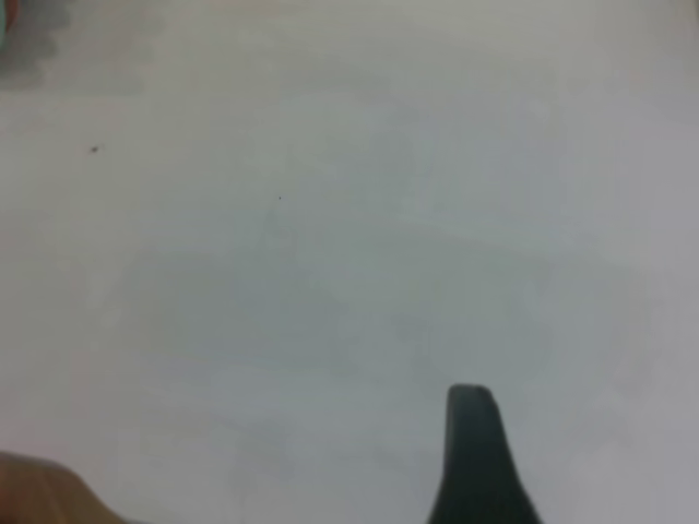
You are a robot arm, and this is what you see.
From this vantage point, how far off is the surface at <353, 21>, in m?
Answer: Roughly 0.631 m.
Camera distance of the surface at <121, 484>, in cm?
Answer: About 40.8 cm.
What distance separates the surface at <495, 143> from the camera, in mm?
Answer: 560 mm or so.
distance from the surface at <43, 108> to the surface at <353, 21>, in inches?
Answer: My estimate is 11.3 in.
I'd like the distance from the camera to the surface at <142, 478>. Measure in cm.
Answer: Around 41.0 cm.
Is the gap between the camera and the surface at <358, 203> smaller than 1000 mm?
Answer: yep
